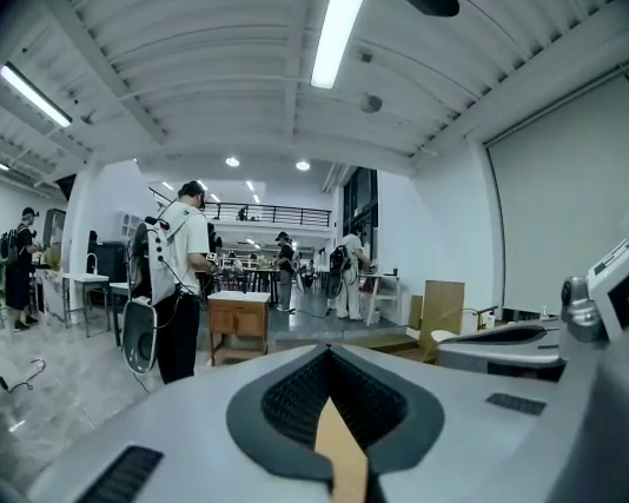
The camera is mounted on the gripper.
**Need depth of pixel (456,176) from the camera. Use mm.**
Close to 1668mm.

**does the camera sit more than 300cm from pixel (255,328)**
no

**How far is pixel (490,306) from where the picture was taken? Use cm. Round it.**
117cm or so.

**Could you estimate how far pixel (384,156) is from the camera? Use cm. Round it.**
Maybe 237cm.

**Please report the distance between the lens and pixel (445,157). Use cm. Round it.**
Around 181cm.

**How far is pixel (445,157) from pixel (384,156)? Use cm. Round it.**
About 87cm, straight-line.

